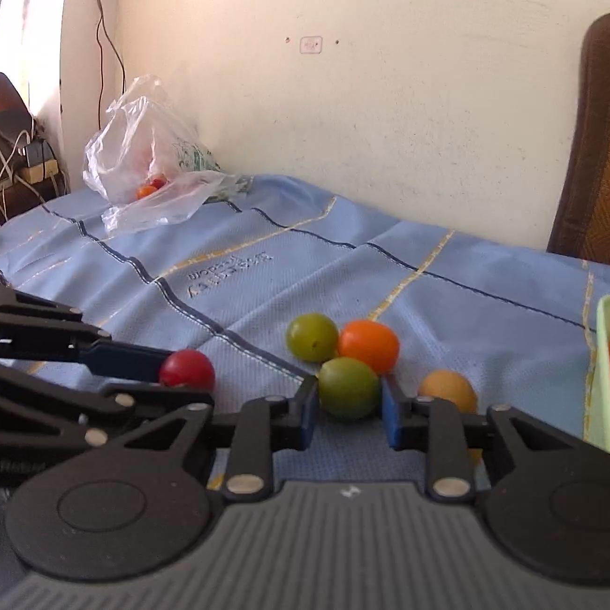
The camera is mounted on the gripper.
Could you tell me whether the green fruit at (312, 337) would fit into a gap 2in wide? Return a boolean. true
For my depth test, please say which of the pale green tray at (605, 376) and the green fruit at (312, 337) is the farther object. green fruit
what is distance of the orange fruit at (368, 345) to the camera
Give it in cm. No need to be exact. 17
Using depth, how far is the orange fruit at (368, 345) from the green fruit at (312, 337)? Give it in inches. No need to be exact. 1
